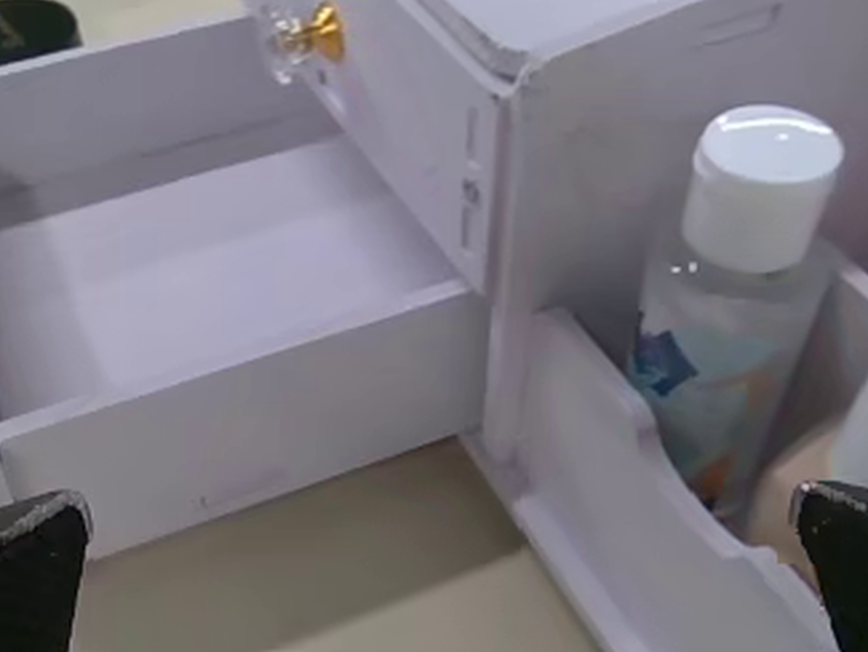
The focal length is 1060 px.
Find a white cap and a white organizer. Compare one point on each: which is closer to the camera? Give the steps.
White cap: at (767, 161), depth ≈ 17.0 cm
White organizer: at (223, 287), depth ≈ 30.2 cm
Comparison: 17.0 < 30.2
Closer to the camera: white cap
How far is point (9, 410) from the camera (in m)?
0.28
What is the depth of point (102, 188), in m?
0.33
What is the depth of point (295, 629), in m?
0.25
